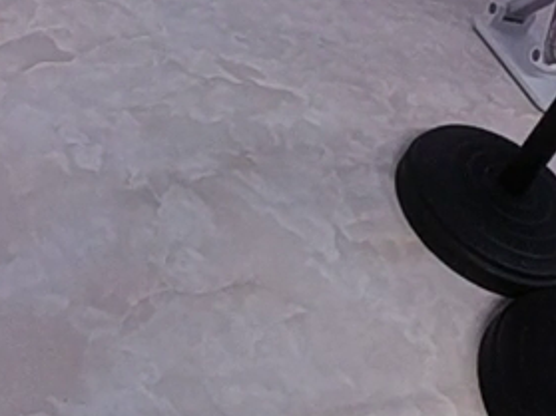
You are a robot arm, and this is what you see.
1. Pixel (387, 387) is how far from the camera?
269 mm from the camera.
2. Please tell me the depth of pixel (309, 56) as seen from the camera.
415 mm.
3. For this photo, is pixel (92, 279) or pixel (529, 196) closer to the camera?
The closer one is pixel (92, 279).
4. Compute the depth of pixel (172, 251) in camera coordinates.
About 282 mm.
